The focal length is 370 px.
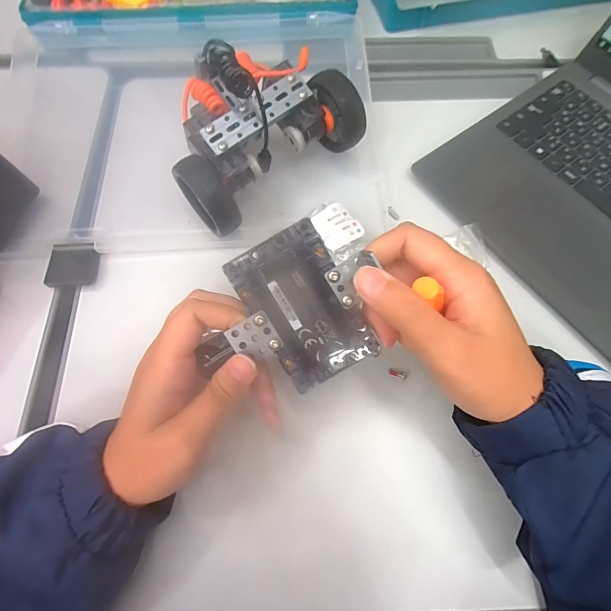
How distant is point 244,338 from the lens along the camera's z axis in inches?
8.22

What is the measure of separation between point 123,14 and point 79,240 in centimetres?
26.2

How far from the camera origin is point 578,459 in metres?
0.178

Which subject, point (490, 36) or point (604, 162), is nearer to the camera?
point (604, 162)

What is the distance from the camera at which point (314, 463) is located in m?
0.272

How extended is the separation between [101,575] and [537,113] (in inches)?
19.92

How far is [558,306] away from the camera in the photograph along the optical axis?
0.304m

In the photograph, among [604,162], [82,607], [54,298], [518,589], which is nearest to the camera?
[82,607]

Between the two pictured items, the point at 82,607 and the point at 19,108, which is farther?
the point at 19,108

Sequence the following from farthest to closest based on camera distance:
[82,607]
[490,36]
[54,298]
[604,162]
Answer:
[490,36], [604,162], [54,298], [82,607]

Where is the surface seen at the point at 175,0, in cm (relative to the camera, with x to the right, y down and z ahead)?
(-13.8, -32.5, 39.5)

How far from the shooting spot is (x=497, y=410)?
0.180 m

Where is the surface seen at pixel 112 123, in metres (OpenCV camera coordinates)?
(-0.200, -0.189, 0.385)

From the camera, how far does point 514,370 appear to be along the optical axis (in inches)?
7.14

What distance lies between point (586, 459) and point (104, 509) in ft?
0.795

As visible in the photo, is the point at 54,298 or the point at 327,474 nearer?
the point at 327,474

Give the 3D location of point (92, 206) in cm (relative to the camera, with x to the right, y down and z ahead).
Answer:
(-20.0, -9.2, 34.7)

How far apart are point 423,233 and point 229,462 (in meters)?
0.205

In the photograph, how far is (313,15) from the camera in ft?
1.317

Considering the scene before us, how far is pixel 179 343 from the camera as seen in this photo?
197mm

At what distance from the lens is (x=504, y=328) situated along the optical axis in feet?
0.608

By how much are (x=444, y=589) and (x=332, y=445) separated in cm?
11.2

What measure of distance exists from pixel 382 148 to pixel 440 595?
1.193 ft
